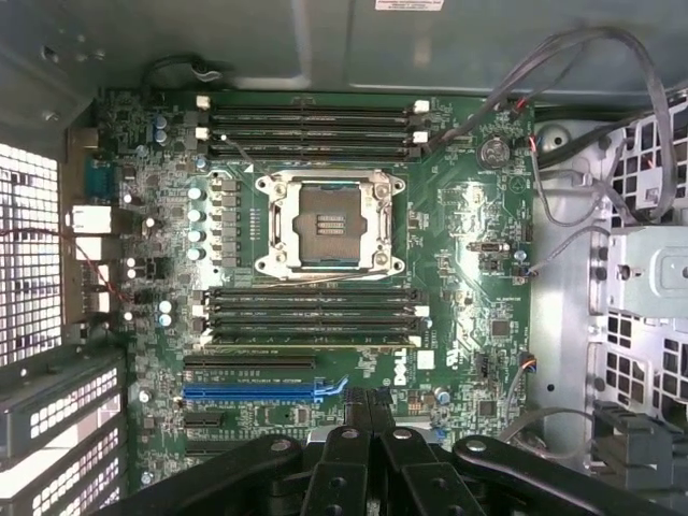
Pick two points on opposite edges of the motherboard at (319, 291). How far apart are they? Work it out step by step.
Physical size ≈ 28.6 cm
Edge pixels: (122, 290), (528, 294)
Size in pixels = √((528 − 122)² + (294 − 290)²) = 406 px
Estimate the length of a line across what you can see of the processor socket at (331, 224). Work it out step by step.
Physical size ≈ 8.3 cm
Edge pixels: (269, 224), (390, 224)
Size in pixels = 390 − 269 = 121 px
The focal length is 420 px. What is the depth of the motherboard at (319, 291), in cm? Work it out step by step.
Distance = focal length × physical size ÷ size in pixels = 420 × 28.6 ÷ 406 = 29.6 cm
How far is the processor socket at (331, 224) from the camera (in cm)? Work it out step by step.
Distance = focal length × physical size ÷ size in pixels = 420 × 8.3 ÷ 121 = 28.8 cm
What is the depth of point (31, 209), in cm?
23.1
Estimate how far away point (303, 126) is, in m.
0.290
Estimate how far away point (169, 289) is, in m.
0.294
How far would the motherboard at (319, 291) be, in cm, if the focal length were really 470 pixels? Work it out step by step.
Distance = focal length × physical size ÷ size in pixels = 470 × 28.6 ÷ 406 = 33.1 cm
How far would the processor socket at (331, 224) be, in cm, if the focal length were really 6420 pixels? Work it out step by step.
Distance = focal length × physical size ÷ size in pixels = 6420 × 8.3 ÷ 121 = 440.4 cm
